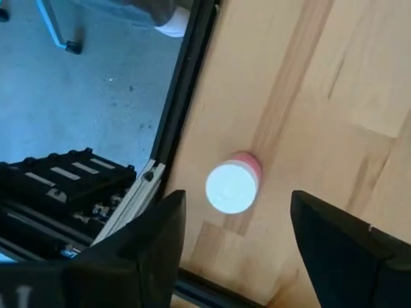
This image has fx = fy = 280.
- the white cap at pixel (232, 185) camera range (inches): 8.2
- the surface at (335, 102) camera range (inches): 9.9
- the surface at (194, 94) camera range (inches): 11.4
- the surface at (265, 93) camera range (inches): 10.6
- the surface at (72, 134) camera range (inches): 51.7
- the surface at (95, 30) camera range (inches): 47.3
